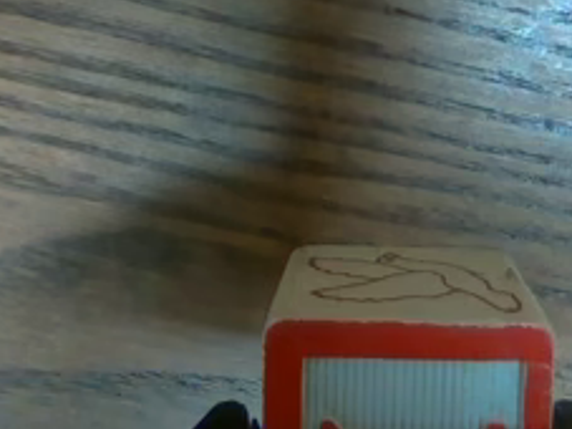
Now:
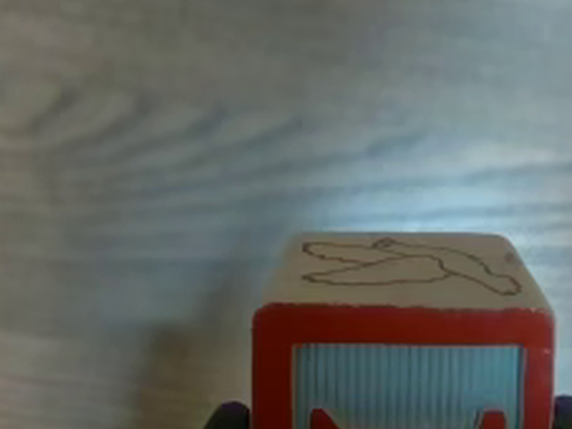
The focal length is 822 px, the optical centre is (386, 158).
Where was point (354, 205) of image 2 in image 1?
out of view
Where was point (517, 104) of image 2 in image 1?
out of view
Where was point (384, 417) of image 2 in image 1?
moved
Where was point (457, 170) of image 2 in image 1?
out of view
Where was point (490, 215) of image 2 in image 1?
out of view
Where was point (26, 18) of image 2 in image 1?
out of view
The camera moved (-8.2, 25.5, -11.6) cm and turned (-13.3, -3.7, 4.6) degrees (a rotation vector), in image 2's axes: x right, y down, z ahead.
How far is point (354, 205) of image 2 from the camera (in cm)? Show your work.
Same point in image 1: out of view, so can't triangulate
Depth by eye ≈ 34.3 cm
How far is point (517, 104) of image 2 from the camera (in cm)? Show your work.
Same point in image 1: out of view, so can't triangulate
Depth by eye ≈ 32.5 cm
